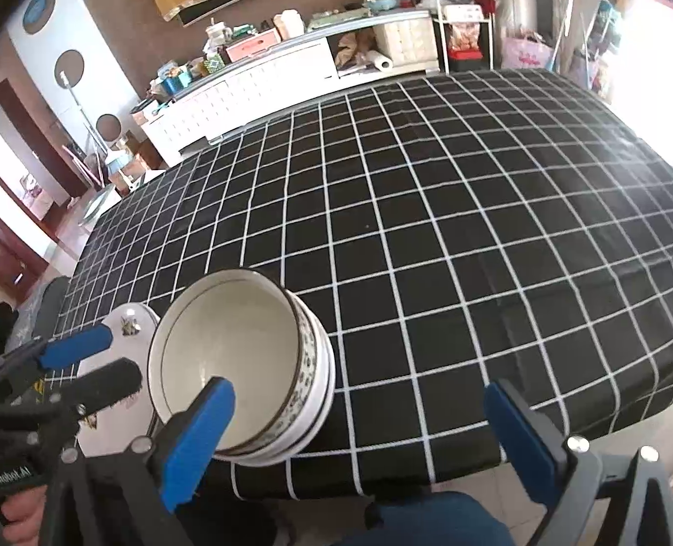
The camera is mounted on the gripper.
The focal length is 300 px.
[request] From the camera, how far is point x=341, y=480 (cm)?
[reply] 17.5 cm
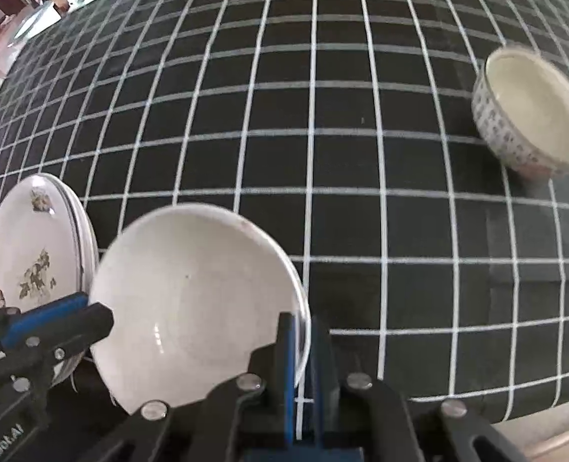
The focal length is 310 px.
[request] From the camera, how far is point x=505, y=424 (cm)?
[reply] 13.7 cm
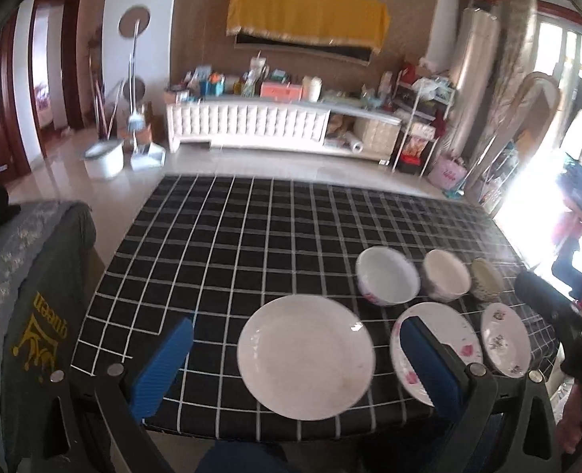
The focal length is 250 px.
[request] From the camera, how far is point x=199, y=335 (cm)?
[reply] 31.7 cm
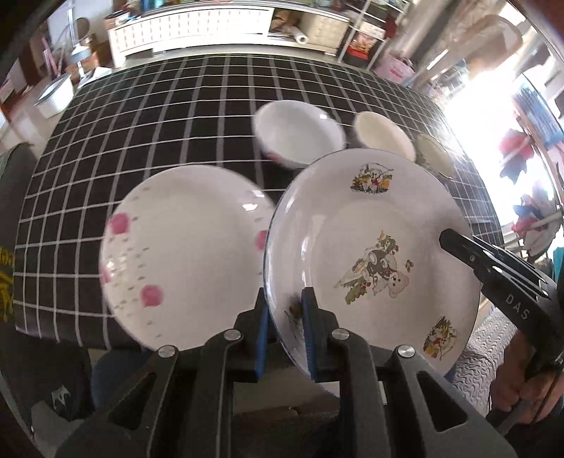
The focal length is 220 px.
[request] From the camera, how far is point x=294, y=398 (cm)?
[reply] 49.0 cm
